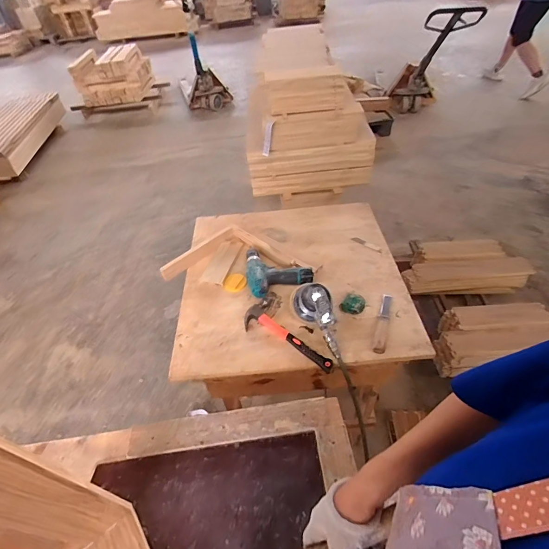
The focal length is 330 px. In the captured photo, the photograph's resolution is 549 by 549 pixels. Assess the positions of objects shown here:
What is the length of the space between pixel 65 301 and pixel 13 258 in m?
0.654

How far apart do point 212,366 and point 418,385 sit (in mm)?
1127

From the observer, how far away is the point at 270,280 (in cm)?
98.7

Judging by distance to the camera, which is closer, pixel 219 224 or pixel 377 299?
pixel 377 299

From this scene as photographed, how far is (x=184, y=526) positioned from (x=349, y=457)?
1.024ft

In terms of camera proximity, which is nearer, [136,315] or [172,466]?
[172,466]

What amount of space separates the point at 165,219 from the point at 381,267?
6.182 feet

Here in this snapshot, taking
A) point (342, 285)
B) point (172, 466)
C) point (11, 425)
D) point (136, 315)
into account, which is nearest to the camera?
point (172, 466)

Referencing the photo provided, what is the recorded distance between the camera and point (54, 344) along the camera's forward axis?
69.05 inches

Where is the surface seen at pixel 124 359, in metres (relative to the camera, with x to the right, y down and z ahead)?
(-0.756, 0.425, 1.682)

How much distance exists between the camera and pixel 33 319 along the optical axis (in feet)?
6.331

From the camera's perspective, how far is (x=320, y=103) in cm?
164.0

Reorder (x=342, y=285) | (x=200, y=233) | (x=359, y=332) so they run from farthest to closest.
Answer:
(x=200, y=233)
(x=342, y=285)
(x=359, y=332)

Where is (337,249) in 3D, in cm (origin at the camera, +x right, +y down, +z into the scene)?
(20.7, -8.3, 110.5)

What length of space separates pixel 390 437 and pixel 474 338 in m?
0.528

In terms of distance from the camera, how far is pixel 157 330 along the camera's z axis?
1.825 meters

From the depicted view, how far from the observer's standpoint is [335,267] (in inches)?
40.64

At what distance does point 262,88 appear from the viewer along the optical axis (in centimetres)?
155.7

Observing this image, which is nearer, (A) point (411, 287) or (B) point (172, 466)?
(B) point (172, 466)

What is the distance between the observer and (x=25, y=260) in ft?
7.673

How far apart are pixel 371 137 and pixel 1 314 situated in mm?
2340

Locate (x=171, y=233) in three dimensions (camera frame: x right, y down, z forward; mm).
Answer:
(-760, -302, 2466)

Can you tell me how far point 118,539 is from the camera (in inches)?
22.01
